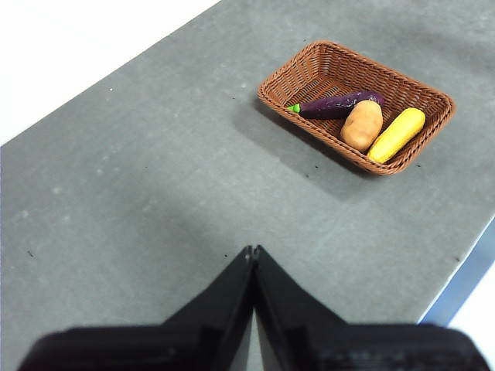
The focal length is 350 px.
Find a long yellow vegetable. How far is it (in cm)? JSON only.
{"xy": [396, 135], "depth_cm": 54.3}
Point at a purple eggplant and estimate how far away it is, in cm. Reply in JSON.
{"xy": [340, 104], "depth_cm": 60.2}
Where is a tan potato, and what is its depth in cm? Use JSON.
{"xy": [363, 126], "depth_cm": 54.7}
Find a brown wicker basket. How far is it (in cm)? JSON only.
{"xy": [302, 65], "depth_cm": 67.0}
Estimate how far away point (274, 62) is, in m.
0.760
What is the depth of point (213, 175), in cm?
62.0
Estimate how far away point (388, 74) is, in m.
0.613
